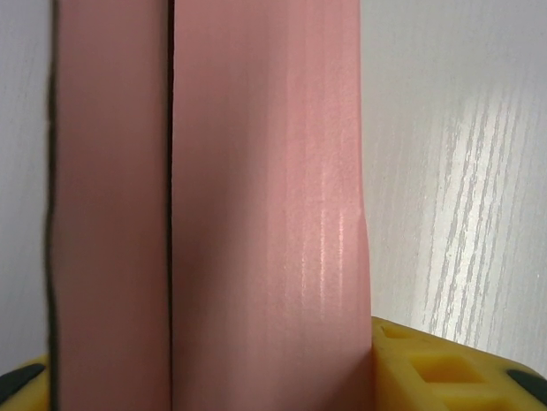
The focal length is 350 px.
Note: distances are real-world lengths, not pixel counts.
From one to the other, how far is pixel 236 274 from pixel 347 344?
0.026 m

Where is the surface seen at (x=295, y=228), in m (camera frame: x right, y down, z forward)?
(0.004, 0.005, 0.069)

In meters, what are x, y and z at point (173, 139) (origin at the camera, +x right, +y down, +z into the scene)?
(-0.020, -0.013, 0.068)

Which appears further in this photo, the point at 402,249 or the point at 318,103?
the point at 402,249

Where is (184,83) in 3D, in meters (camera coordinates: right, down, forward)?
(-0.018, -0.024, 0.068)

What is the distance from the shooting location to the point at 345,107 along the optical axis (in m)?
0.071

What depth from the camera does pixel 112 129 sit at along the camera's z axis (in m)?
0.061

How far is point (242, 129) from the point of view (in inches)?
2.70

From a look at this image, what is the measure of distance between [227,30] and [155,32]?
0.046ft

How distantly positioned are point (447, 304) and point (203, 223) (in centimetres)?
14.1

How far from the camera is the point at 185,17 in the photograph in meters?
0.068

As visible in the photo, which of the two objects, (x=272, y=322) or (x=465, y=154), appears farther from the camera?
(x=465, y=154)

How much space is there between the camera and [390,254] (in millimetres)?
166

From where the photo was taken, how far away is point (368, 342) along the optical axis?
0.070 m

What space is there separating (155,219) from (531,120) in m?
0.178

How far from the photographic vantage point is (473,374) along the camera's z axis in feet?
0.211

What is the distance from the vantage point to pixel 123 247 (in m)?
0.061

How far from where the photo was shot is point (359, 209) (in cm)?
7.1

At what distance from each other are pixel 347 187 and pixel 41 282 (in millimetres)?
183

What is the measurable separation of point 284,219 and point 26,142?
18.5 centimetres

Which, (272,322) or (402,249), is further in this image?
(402,249)
